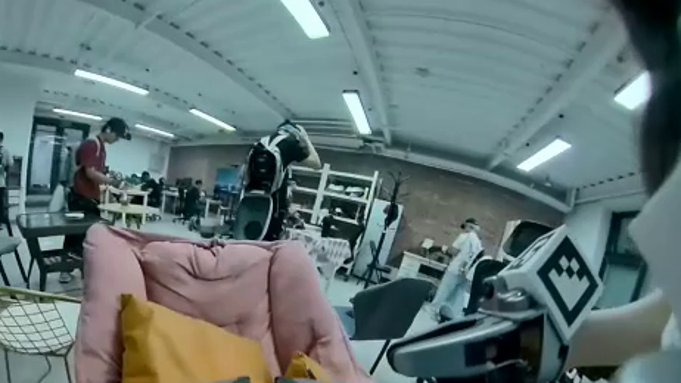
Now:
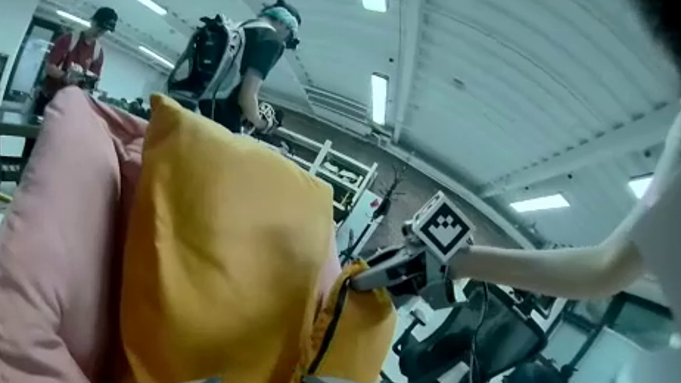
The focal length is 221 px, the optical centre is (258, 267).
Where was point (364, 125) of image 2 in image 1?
[355, 139]
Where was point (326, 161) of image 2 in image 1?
[330, 183]
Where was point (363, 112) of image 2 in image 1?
[349, 128]
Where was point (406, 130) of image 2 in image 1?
[394, 131]
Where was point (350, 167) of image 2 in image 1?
[353, 182]
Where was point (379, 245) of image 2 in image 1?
[403, 247]
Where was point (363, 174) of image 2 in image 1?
[368, 185]
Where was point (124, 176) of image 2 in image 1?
[145, 272]
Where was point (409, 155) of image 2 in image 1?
[405, 153]
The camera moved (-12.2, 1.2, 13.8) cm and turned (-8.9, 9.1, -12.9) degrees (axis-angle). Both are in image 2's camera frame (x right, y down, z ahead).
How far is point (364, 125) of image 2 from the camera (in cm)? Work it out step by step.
Match in image 1: (355, 139)
Lens distortion: too large to triangulate
Depth ≈ 337.8 cm
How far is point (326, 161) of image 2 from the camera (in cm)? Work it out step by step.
Match in image 1: (330, 183)
Lens distortion: too large to triangulate
Depth ≈ 383.0 cm
